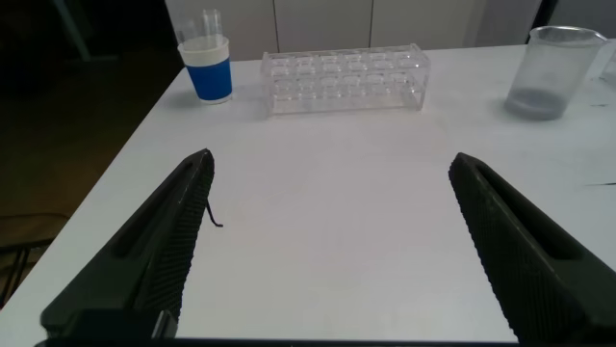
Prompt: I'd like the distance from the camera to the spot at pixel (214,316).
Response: 0.250m

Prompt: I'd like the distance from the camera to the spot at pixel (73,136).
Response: 1.922m

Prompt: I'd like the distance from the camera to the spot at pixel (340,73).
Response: 0.443m

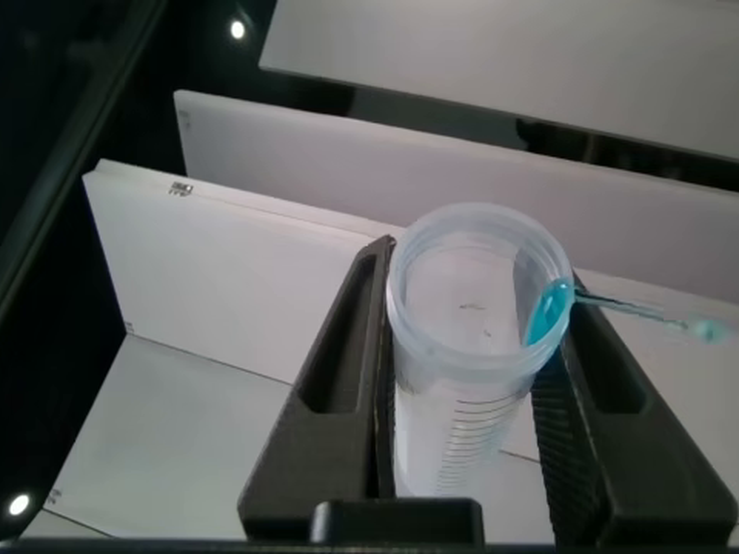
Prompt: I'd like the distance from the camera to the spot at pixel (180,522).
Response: 1.160m

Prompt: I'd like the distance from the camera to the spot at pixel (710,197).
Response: 0.868m

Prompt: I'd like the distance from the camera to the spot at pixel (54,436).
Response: 2.756m

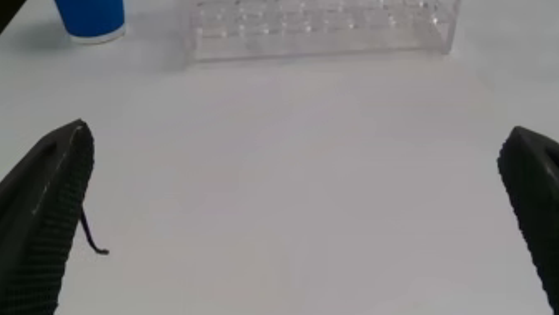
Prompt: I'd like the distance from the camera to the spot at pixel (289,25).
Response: 0.463m

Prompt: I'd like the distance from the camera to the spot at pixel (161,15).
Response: 0.554m

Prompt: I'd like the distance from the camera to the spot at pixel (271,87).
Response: 0.446m

